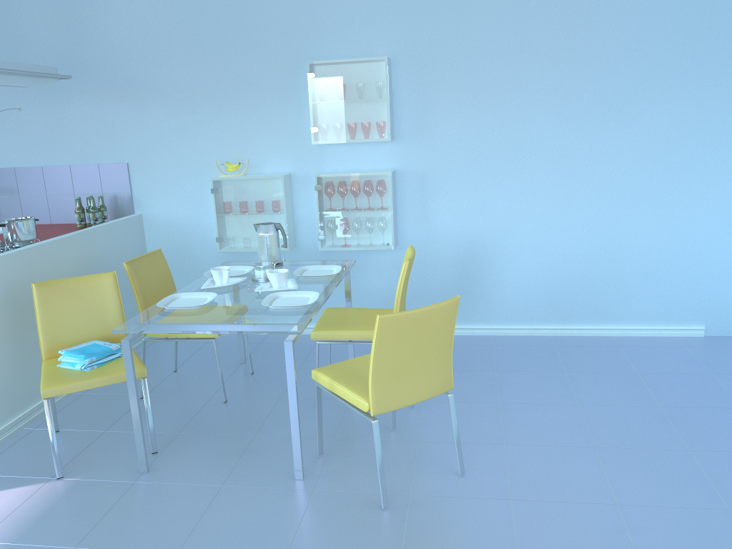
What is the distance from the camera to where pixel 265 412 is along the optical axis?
297 centimetres

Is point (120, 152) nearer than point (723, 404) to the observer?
No

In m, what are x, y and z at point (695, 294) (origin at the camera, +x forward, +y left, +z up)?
(3.64, -1.89, -0.11)

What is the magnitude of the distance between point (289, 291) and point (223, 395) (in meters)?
0.69

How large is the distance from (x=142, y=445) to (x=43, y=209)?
2.33 metres

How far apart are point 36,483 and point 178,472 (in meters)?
0.54

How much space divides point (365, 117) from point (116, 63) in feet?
5.20

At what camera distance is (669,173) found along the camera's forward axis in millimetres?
3507

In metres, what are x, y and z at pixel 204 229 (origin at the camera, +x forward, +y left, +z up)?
(4.00, 1.02, 0.28)

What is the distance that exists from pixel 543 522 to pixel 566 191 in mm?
2077

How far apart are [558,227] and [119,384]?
8.51ft

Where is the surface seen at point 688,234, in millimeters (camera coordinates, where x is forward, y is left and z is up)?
(3570, -1817, 223)

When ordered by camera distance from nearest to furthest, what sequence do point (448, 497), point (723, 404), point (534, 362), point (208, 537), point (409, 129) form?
point (208, 537) < point (448, 497) < point (723, 404) < point (534, 362) < point (409, 129)

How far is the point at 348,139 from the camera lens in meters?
3.57

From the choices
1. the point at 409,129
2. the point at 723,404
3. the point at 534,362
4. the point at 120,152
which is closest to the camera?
the point at 723,404

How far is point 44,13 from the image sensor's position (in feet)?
12.5

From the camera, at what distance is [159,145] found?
3912mm

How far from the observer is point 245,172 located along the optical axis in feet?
12.7

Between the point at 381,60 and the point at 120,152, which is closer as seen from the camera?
the point at 381,60

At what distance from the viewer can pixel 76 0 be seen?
3.78 m

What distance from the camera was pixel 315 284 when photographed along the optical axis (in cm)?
289

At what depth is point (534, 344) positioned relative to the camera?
3.68 meters

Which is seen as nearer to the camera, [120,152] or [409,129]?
[409,129]
